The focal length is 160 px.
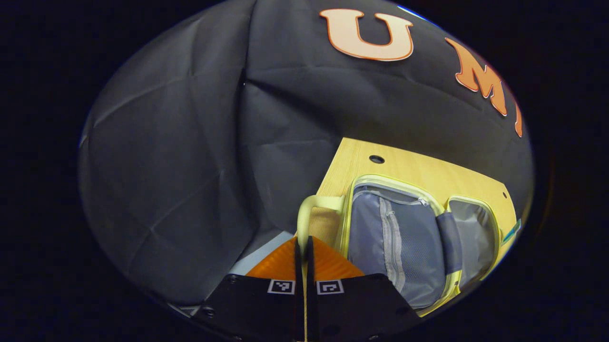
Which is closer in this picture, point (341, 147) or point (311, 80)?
point (311, 80)

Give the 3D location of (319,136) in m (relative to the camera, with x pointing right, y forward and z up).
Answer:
(0.061, 0.611, 0.175)

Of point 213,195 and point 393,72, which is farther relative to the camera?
point 213,195

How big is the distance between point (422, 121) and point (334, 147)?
397 millimetres

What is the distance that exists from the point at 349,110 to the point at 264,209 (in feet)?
2.29

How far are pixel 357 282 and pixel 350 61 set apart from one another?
57.2 centimetres

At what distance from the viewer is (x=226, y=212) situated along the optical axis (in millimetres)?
588

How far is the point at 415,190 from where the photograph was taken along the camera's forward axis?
9.87 inches

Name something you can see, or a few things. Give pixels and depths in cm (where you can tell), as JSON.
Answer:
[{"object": "teal tube", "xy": [513, 232]}, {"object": "wooden table", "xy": [428, 171], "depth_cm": 41.8}, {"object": "pale yellow suitcase", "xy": [395, 232], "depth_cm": 19.5}]

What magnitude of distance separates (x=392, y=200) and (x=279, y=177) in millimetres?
523

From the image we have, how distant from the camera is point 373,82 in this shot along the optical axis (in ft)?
1.23

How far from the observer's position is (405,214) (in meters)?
0.23

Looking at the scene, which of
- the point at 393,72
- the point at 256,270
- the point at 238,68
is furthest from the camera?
the point at 238,68

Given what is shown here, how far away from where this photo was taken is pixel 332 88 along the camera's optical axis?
443mm

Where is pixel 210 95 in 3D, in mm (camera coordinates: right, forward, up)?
(-295, 347, 278)

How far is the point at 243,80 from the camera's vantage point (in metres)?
0.44

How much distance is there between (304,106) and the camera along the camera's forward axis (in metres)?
0.53

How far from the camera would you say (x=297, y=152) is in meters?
0.64
